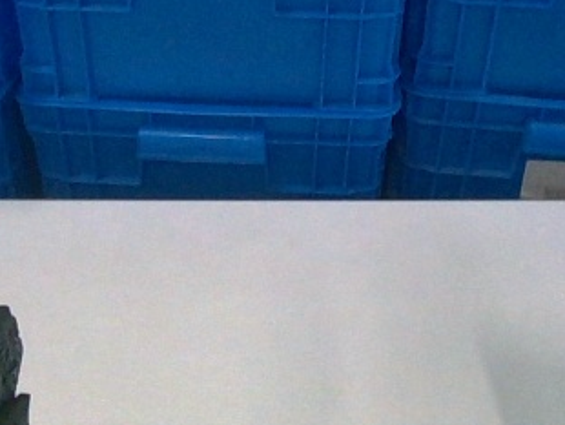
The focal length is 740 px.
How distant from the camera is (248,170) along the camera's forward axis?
61.9cm

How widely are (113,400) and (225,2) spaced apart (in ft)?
0.953

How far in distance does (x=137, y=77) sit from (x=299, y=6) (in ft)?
0.465

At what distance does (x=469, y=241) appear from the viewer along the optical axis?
0.539m

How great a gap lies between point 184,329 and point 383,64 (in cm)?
25.7

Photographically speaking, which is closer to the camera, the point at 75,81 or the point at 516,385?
the point at 516,385

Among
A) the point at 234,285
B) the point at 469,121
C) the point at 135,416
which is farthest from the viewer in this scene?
the point at 469,121

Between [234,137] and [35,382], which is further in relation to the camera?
[234,137]

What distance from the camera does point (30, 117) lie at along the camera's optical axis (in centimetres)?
59.9

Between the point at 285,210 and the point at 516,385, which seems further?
the point at 285,210

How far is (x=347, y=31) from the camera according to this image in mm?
551

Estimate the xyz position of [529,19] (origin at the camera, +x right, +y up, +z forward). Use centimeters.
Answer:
(19.5, 15.3, 57.5)

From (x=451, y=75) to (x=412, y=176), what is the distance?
104mm

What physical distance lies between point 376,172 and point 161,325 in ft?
0.809

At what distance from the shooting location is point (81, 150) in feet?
2.022

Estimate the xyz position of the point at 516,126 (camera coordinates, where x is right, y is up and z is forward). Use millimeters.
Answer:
(198, 74, 627)

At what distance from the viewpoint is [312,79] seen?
0.574 m

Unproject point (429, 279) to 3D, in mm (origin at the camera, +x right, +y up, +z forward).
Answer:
(98, -44, 503)

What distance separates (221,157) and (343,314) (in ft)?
0.607

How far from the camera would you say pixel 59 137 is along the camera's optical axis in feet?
1.997

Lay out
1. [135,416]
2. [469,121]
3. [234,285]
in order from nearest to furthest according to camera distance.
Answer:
[135,416] < [234,285] < [469,121]

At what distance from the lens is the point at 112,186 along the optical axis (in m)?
0.637

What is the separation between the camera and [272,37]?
55.2 cm
